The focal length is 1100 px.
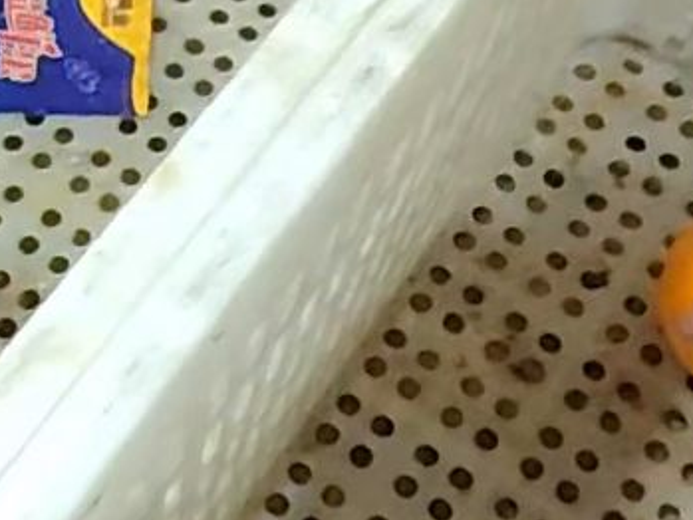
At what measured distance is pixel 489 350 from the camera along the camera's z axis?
2.012 ft

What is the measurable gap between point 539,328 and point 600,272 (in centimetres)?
5.1

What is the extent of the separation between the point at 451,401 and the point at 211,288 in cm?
34.5

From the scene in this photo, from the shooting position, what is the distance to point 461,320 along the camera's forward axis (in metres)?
0.619

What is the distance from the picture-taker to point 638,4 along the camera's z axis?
0.717 m

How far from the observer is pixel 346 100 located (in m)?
0.300

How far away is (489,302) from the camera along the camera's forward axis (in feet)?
2.060

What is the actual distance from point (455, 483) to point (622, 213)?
19.4 cm

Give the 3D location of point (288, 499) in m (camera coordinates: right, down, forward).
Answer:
(-0.029, 0.121, 0.552)

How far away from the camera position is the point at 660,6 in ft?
2.344

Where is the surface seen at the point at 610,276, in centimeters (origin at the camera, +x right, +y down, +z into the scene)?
(14.0, 1.2, 65.0)

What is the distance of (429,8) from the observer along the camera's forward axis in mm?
319

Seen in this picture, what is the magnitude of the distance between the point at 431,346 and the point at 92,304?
0.363 metres

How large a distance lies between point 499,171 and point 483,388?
138 mm

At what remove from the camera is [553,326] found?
2.062ft

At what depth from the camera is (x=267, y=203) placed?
0.280m

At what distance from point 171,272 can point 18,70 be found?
41.8 centimetres

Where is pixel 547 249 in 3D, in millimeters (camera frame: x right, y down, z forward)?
(107, -4, 655)
